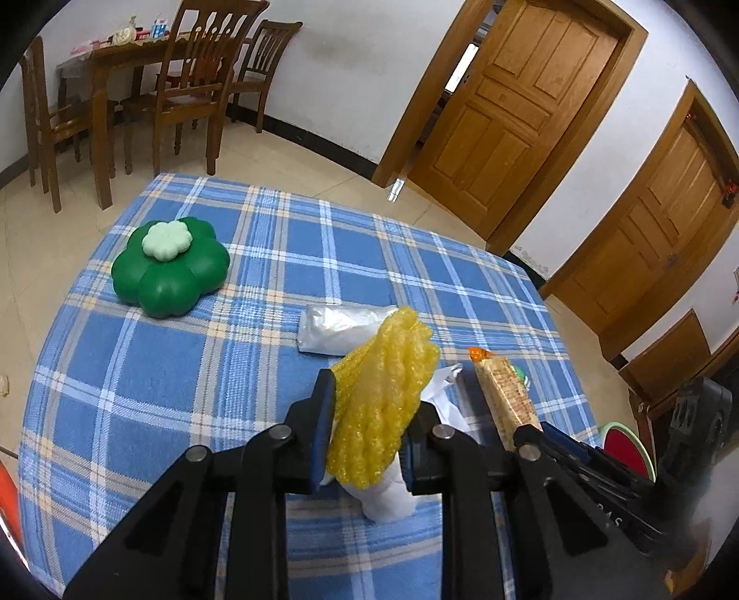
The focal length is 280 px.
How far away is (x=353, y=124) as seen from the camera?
155.2 cm

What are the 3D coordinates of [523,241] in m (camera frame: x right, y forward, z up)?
(0.965, 1.528, 0.396)

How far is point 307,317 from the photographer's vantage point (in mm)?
181

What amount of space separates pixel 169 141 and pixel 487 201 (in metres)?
2.175

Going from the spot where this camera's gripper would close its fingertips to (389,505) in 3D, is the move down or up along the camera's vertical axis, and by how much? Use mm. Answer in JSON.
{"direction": "down", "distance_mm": 67}

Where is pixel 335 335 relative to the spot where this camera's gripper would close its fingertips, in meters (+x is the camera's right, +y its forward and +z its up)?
(-0.019, 0.045, 0.016)

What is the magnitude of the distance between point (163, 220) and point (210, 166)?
1315 millimetres

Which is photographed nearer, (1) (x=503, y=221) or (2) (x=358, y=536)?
(2) (x=358, y=536)

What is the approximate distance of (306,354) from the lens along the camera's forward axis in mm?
189

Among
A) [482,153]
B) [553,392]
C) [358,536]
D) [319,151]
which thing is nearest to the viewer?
[358,536]

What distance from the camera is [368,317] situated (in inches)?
7.47

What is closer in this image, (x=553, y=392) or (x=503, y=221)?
(x=553, y=392)

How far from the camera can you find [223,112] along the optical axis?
3.497ft

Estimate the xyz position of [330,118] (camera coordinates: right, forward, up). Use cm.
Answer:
(-23.9, 157.5, 123.2)

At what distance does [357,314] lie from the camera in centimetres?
18.8

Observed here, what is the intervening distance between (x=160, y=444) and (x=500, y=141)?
202.8 centimetres

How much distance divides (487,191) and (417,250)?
1.707 meters

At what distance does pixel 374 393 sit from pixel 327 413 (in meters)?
0.018

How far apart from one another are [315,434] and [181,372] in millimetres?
119

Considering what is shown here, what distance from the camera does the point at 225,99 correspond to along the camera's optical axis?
94.5 centimetres

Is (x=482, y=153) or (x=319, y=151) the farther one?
(x=319, y=151)

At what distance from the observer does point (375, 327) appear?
188 millimetres

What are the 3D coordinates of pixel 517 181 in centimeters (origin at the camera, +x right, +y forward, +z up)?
(96.9, 151.1, 79.3)

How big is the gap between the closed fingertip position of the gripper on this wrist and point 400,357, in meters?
0.043

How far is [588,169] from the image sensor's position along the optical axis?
1.079m

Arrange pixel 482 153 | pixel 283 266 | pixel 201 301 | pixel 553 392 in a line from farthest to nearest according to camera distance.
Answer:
pixel 482 153 > pixel 553 392 > pixel 283 266 > pixel 201 301

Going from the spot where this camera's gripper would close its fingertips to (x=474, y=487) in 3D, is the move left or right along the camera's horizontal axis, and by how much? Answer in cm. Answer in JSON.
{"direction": "right", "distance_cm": 2.6}
